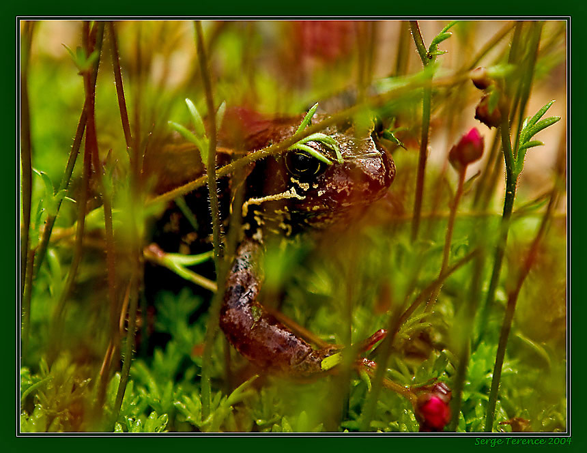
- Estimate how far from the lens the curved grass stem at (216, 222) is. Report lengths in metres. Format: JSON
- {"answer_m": 0.093}
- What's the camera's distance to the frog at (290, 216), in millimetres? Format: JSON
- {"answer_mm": 117}
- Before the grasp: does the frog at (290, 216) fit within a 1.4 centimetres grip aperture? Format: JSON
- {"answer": false}
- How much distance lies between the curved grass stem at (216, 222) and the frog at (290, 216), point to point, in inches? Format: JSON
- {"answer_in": 1.0}
